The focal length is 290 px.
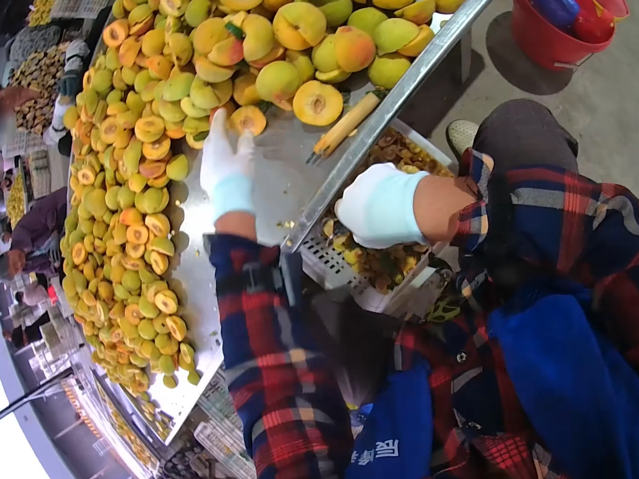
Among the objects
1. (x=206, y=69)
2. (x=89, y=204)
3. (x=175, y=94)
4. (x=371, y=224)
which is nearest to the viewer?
(x=371, y=224)

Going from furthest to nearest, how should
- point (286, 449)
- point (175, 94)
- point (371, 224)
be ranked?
point (175, 94), point (371, 224), point (286, 449)

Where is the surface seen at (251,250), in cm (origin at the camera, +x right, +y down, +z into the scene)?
(-8.1, 1.2, 34.0)

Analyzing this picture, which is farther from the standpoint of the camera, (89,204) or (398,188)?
(89,204)

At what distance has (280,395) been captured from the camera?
25.0cm

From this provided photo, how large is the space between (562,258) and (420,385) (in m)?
0.172

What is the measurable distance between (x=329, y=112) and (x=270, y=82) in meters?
0.090

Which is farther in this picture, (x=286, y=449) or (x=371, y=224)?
(x=371, y=224)

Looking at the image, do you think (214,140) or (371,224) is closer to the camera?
(371,224)

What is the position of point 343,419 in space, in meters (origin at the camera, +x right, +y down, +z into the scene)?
(0.025, 0.199, 0.275)

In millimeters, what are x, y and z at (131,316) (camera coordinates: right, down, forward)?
(-545, 210, 682)

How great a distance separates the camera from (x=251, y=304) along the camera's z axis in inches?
12.30

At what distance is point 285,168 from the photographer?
452 millimetres

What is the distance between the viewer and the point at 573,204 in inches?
6.15

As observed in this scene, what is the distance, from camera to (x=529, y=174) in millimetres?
196

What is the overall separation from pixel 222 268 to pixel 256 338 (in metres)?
0.097

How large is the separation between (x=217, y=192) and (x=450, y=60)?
26.38 inches

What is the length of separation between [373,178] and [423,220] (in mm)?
78

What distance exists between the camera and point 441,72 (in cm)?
61.7

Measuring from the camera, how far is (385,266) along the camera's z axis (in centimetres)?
64.2

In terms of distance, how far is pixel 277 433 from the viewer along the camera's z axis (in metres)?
0.220

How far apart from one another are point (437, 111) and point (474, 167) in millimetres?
576

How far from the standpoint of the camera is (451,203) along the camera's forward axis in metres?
0.225
